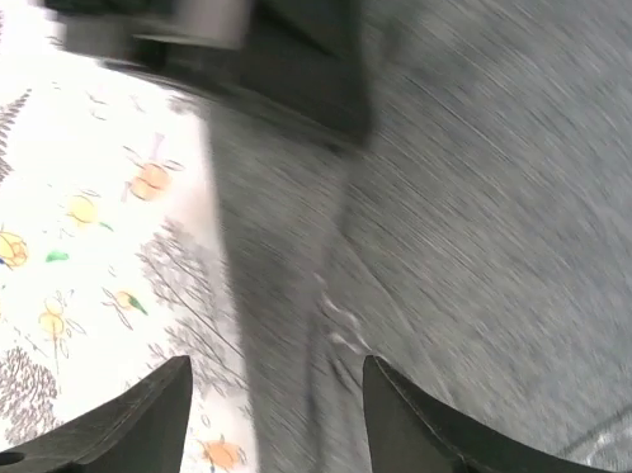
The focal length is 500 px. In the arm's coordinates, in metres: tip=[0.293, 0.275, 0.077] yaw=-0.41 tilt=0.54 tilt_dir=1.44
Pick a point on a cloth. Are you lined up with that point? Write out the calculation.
Cloth: at (47, 237)
Where the gripper would land: (303, 297)
Offset right in the picture ≈ -0.113 m
Offset up in the picture ≈ 0.021 m
Picture right, in the arm's axes = (cos(yaw), sin(yaw)) = (cos(-0.41), sin(-0.41)) = (0.917, -0.399)
Picture up, in the arm's axes = (-sin(yaw), cos(yaw)) = (0.399, 0.917)
Move = offset right * picture right + offset up * picture up = -0.113 * (0.917, -0.399) + 0.021 * (0.399, 0.917) = (-0.095, 0.064) m
Target = tip + move = (0.293, 0.275) + (-0.095, 0.064) = (0.198, 0.339) m
Distance to move = sqrt((-0.095)^2 + 0.064^2) = 0.115 m
Lined up (within 0.02 m)? 0.115 >= 0.02, so no
